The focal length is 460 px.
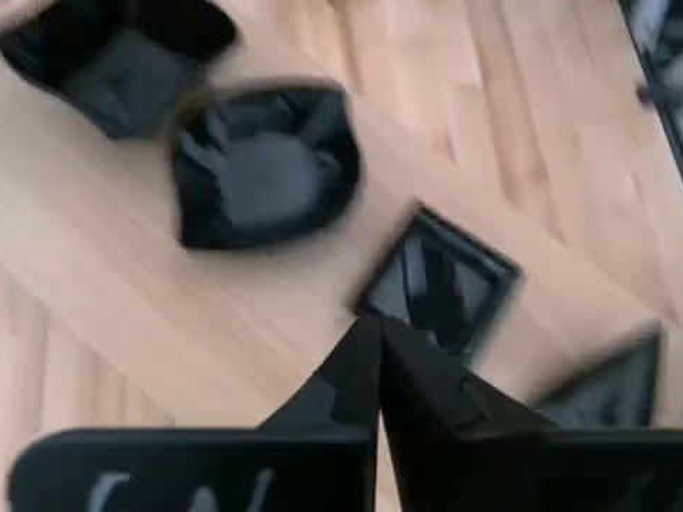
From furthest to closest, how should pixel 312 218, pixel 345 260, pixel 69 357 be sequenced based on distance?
1. pixel 69 357
2. pixel 345 260
3. pixel 312 218

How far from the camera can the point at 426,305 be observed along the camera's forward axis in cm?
21.7

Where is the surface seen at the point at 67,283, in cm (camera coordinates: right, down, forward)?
(-12.9, 1.3, 21.5)

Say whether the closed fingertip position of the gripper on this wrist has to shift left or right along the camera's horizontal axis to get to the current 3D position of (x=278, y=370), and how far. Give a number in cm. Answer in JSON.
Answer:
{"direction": "left", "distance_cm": 3.9}

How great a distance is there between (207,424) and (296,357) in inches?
1.92

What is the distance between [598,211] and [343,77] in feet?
0.931

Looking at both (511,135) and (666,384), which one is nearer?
(666,384)

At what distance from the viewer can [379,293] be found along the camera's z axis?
0.215 m

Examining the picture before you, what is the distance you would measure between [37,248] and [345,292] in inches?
5.90

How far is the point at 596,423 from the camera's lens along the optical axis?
205 millimetres

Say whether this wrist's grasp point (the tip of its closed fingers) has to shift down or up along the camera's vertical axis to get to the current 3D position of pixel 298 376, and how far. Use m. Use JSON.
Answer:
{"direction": "down", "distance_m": 0.036}

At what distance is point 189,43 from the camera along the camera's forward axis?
9.22 inches

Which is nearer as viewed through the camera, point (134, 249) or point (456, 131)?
point (134, 249)

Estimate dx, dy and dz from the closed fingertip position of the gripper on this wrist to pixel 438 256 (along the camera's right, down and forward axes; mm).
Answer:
(38, -20, 116)

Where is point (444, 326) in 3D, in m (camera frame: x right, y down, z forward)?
(0.048, 0.033, 0.214)

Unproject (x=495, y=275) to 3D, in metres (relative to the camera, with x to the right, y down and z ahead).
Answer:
(0.075, 0.009, 0.224)

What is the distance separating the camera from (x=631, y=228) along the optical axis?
1.469ft

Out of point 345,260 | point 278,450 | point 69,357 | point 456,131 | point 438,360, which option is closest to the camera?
point 278,450

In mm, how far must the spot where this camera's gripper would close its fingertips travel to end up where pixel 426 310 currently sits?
111

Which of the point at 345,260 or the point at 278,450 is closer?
the point at 278,450

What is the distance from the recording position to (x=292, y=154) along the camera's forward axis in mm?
222

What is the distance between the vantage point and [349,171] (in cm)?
22.6

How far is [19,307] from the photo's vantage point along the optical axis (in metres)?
0.350

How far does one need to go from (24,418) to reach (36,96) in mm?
226

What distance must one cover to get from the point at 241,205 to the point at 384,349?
0.141 m

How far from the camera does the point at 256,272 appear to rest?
0.228 meters

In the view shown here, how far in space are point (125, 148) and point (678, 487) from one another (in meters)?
0.262
